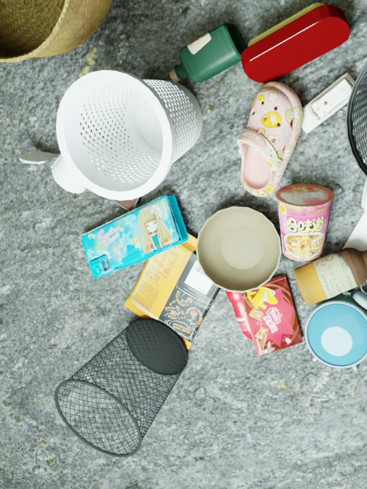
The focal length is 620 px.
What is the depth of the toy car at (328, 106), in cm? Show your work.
Edge pixels: (302, 123), (354, 81)
Actual size across the view ≈ 10.7 cm
Size in pixels = √((354 - 302)² + (123 - 81)²) = 67 px
Distance = focal length · actual size / size in pixels = 620 · 10.7 / 67 = 99.0 cm
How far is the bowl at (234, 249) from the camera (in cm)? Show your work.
Edge pixels: (240, 206), (240, 292)
Actual size across the view ≈ 15.4 cm
Size in pixels = 292 - 206 = 86 px
Distance = focal length · actual size / size in pixels = 620 · 15.4 / 86 = 111.0 cm
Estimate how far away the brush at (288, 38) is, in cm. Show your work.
Edge pixels: (243, 70), (344, 14)
Actual size across the view ≈ 17.8 cm
Size in pixels = √((344 - 243)² + (70 - 14)²) = 115 px
Distance = focal length · actual size / size in pixels = 620 · 17.8 / 115 = 96.0 cm
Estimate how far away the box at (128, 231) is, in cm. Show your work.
Edge pixels: (86, 257), (182, 214)
Actual size across the view ≈ 19.9 cm
Size in pixels = √((182 - 86)² + (257 - 214)²) = 105 px
Distance = focal length · actual size / size in pixels = 620 · 19.9 / 105 = 117.5 cm
